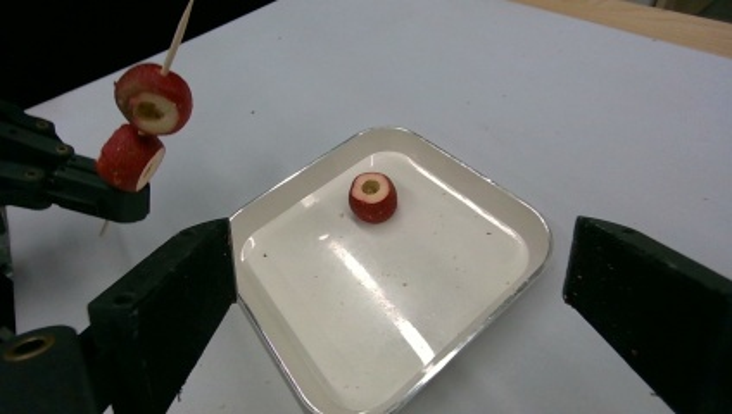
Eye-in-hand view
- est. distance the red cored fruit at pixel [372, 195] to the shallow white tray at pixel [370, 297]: 2.3in
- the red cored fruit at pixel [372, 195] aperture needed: 1.1in
